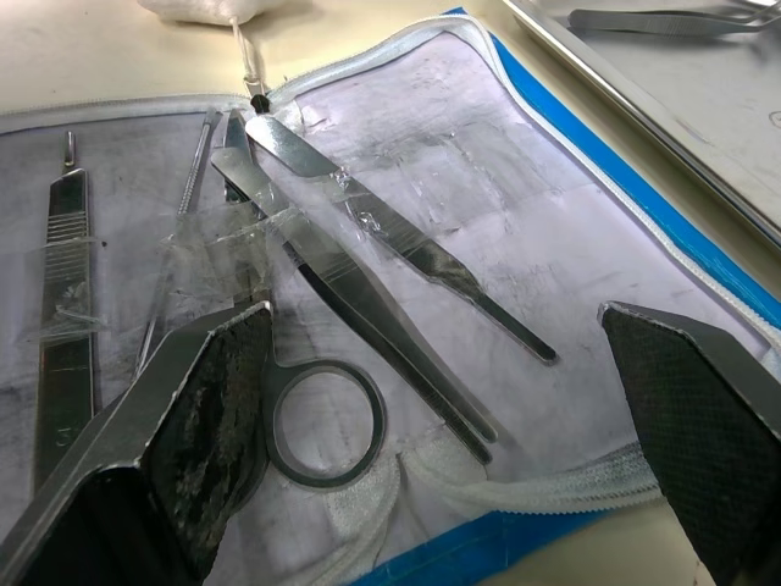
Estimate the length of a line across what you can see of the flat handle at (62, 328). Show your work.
Actual size ~ 1.2 cm
Edges: (41, 328), (96, 330)
Size in the image = sqrt((96 - 41)**2 + (330 - 328)**2) = 55 px
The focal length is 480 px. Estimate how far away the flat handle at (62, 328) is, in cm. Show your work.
Depth = focal length * actual size / size in the image = 480 * 1.2 / 55 = 10.5 cm
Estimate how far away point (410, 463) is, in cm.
9.2
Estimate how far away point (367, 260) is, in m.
0.120
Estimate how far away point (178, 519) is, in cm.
6.1
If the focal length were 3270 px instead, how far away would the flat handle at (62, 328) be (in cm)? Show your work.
Depth = focal length * actual size / size in the image = 3270 * 1.2 / 55 = 71.3 cm
